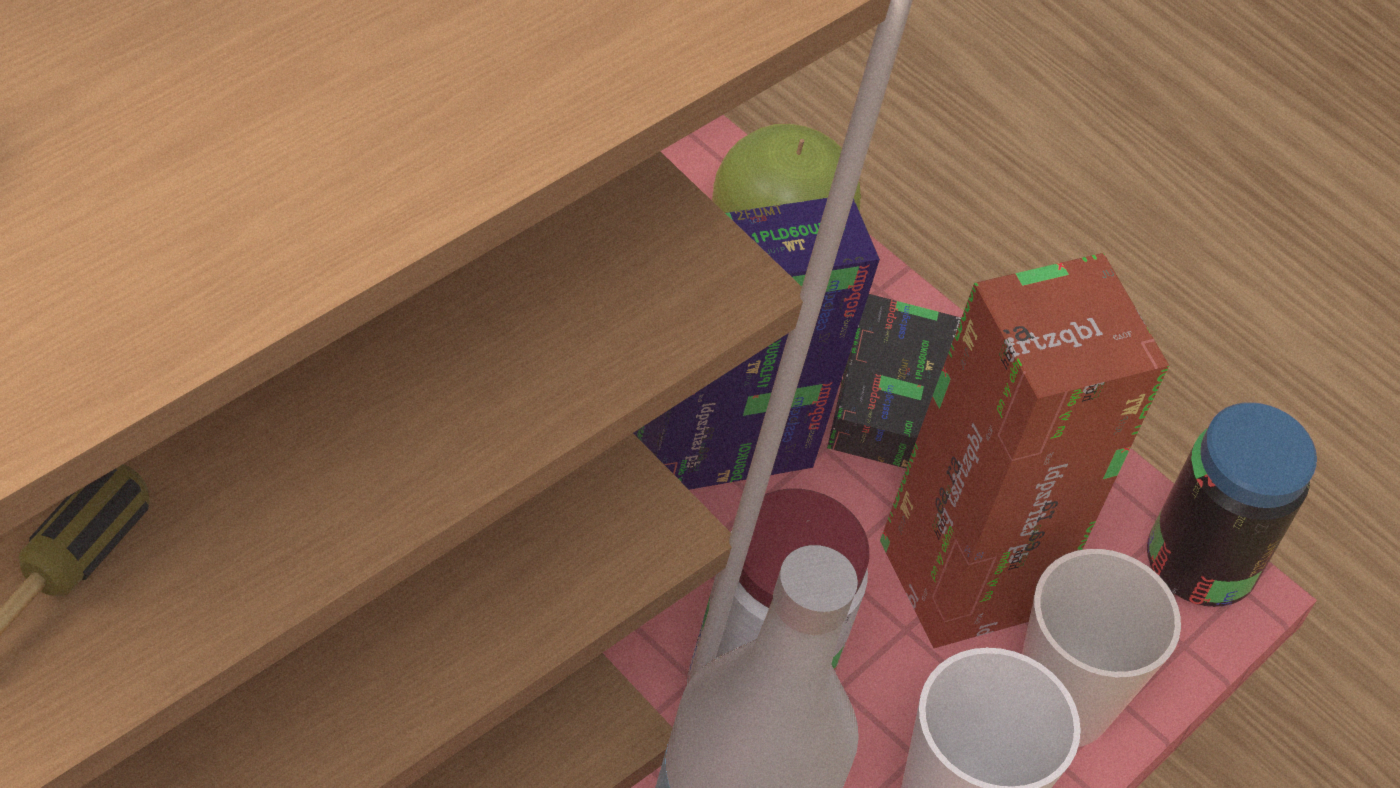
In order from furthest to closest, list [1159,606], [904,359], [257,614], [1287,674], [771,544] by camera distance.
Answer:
[1287,674]
[904,359]
[1159,606]
[771,544]
[257,614]

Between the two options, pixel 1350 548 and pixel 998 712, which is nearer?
pixel 998 712

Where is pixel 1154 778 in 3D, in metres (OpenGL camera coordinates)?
(0.360, -0.304, -2.261)

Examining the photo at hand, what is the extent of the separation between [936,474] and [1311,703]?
3.395 feet

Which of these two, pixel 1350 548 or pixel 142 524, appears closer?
pixel 142 524

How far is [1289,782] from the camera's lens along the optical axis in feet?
7.47

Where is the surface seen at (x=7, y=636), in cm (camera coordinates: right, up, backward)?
(-23.2, -8.1, -95.5)

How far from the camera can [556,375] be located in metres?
1.05

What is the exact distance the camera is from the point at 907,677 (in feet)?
4.68

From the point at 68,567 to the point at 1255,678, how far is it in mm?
1540

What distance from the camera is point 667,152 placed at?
1.61 meters

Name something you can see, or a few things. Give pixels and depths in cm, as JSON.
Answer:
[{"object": "screwdriver", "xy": [77, 537], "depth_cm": 95.7}, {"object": "box", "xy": [1019, 443], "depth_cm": 129.5}]

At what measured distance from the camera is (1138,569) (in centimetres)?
138.2

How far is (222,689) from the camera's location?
96.9 cm

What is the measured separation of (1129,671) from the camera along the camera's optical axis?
1.34m

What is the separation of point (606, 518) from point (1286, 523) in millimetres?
386

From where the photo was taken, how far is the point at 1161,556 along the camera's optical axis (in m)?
1.47

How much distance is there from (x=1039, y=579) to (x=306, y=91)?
2.087 ft
